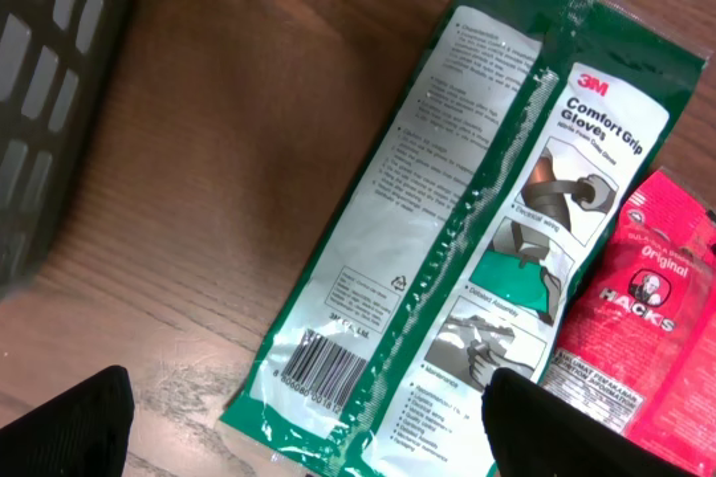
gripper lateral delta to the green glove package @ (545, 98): 127 mm right
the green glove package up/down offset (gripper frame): 42 mm up
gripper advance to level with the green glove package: 161 mm
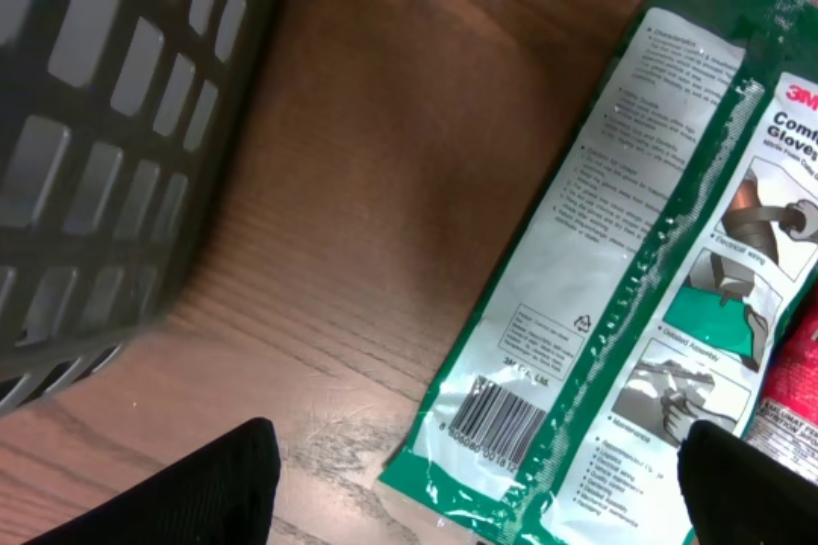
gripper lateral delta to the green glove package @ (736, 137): 120 mm right
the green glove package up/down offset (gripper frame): 32 mm up
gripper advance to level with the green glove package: 156 mm
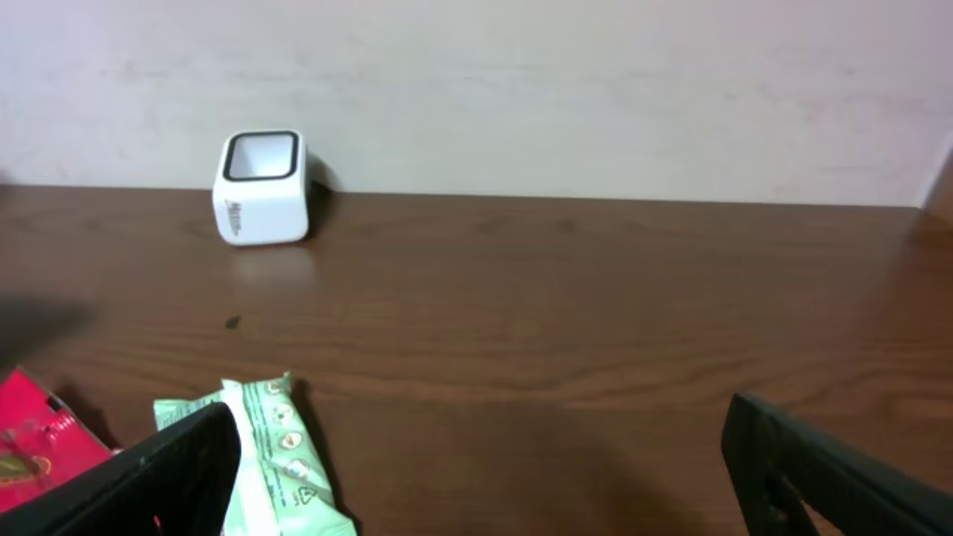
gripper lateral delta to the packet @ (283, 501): 92 mm left
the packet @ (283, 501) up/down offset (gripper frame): 129 mm down
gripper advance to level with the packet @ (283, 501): 92 mm
